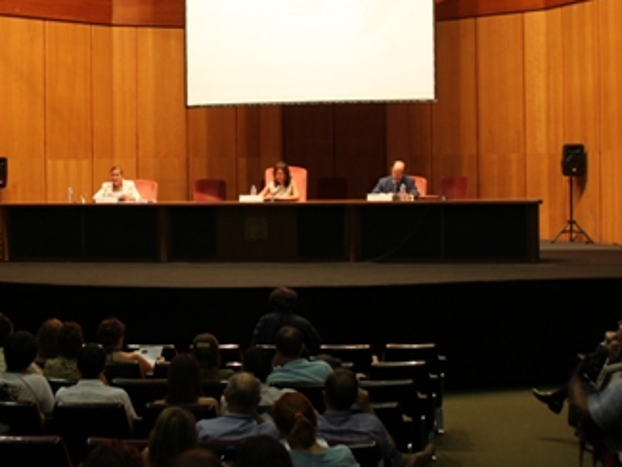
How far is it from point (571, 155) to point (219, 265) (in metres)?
4.44

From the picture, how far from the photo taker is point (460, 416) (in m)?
8.24

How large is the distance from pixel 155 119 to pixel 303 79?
2.27 meters

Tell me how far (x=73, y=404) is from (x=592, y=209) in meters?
9.80

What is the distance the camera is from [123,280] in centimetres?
950

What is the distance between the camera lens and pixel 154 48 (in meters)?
15.1

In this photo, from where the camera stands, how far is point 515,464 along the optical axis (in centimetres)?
678

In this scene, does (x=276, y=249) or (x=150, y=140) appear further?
(x=150, y=140)

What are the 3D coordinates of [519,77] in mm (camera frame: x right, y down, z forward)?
(2404, -1801, 14499)

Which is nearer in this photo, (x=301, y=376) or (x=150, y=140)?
(x=301, y=376)

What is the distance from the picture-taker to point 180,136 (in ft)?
49.7

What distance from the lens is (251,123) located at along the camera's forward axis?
15287mm

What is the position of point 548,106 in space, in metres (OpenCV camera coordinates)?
(2.70, -1.45, 14.34)

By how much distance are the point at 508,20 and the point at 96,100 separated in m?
4.95

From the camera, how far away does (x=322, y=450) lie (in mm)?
4159

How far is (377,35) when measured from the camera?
1361cm

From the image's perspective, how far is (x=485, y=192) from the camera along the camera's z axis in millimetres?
14726

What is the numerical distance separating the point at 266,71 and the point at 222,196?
4.80ft

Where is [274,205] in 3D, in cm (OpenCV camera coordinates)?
(-34, -26, 1162)

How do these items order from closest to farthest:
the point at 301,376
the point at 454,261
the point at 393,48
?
the point at 301,376
the point at 454,261
the point at 393,48

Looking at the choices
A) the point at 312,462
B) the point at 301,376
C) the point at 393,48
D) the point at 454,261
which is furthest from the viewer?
the point at 393,48

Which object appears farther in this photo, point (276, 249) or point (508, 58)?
point (508, 58)

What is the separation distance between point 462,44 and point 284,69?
2380mm
